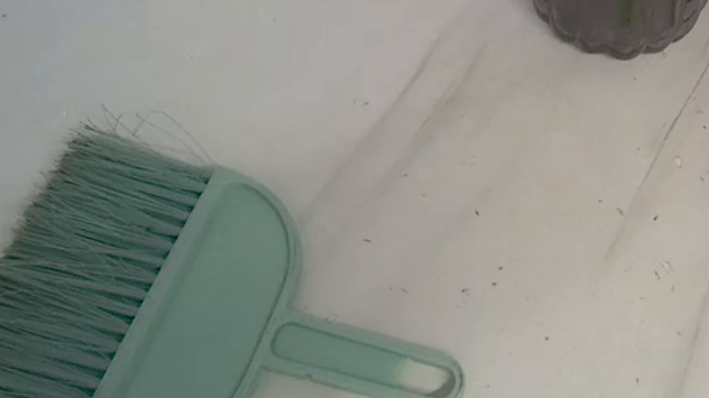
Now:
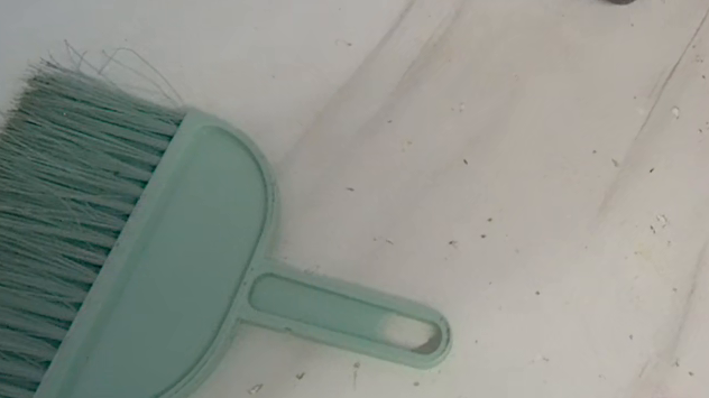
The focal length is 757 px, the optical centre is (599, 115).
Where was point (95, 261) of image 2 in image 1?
[128, 313]
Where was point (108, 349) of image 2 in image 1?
[138, 396]
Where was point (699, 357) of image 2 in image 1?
out of view
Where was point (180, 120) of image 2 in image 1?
[208, 178]
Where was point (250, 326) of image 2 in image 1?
[272, 374]
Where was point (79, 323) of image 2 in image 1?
[112, 372]
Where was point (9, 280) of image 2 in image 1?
[47, 332]
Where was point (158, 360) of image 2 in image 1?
out of view
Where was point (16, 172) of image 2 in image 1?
[55, 229]
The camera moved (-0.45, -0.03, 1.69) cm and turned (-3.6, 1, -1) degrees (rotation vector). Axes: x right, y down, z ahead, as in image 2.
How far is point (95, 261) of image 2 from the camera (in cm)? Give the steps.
In image 1: (128, 313)
Lens distortion: small, but non-square pixels can throw off triangulation
Estimated depth ≈ 28.5 cm
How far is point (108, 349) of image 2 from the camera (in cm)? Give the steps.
In image 1: (138, 396)
Lens distortion: small, but non-square pixels can throw off triangulation
Estimated depth ≈ 27.4 cm
